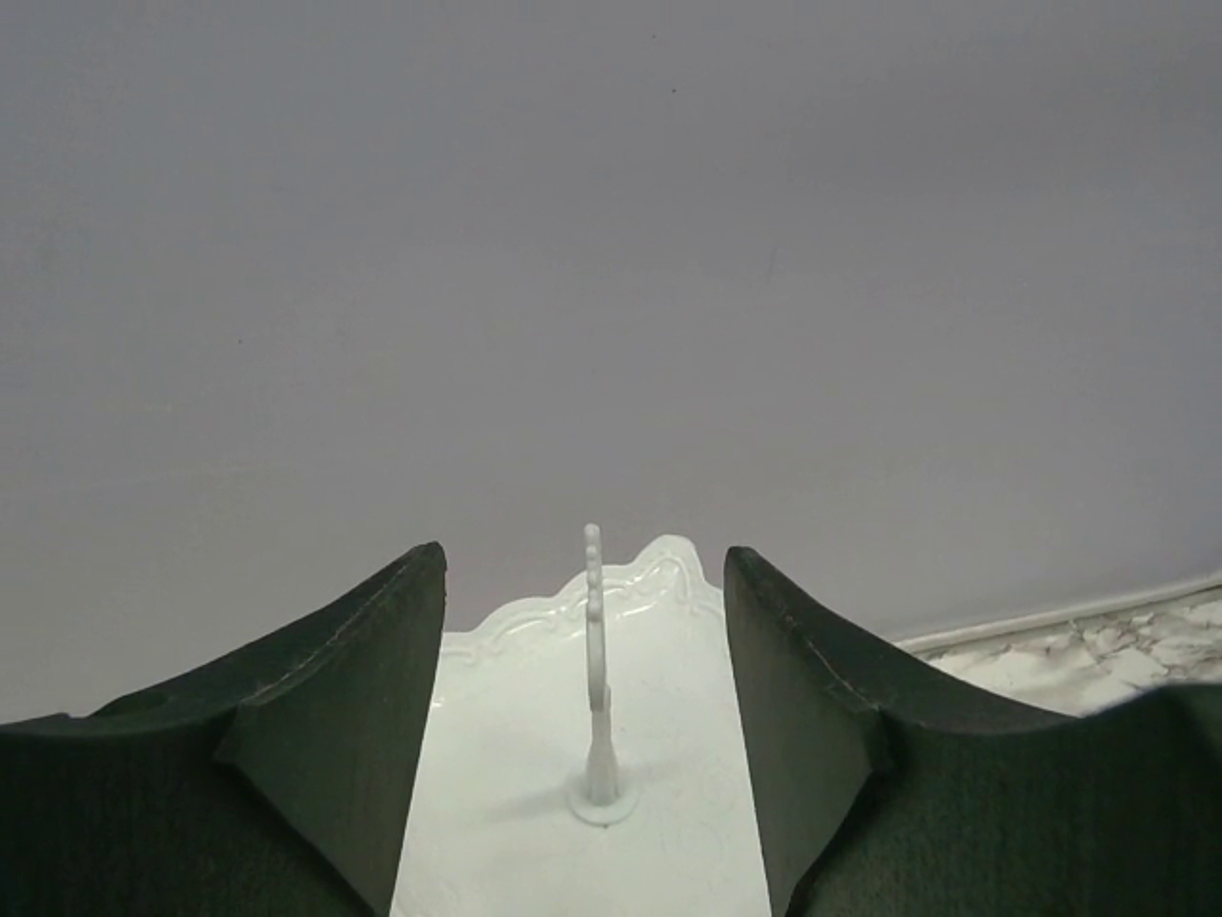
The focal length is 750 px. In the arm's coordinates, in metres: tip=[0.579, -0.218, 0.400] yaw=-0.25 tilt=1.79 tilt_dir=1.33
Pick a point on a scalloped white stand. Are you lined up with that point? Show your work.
Scalloped white stand: at (499, 849)
Going straight down, the gripper lands at: (573, 852)
Gap right in the picture ≈ -0.023 m
Gap up in the picture ≈ 0.000 m
Picture right, in the arm's axes = (cos(yaw), sin(yaw)) = (cos(-0.25), sin(-0.25)) = (0.969, -0.247)
Picture up, in the arm's axes = (-sin(yaw), cos(yaw)) = (0.247, 0.969)
Move = gap right × picture right + gap up × picture up = -0.023 × (0.969, -0.247) + 0.000 × (0.247, 0.969) = (-0.022, 0.006) m
Goal = tip + move = (0.579, -0.218) + (-0.022, 0.006) = (0.557, -0.212) m
Distance to move = √((-0.022)² + 0.006²) = 0.023 m
Lined up (within 0.02 m)? 0.023 ≥ 0.02, so no
